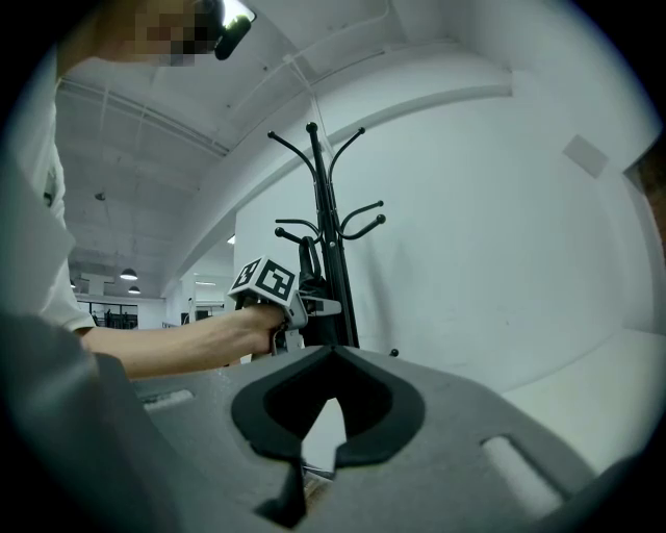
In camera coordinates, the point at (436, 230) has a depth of 54.9 cm.
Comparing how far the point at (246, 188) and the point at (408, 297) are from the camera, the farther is the point at (246, 188).
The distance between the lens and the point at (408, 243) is 59.9 cm.
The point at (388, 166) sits 68.6 cm from the camera.
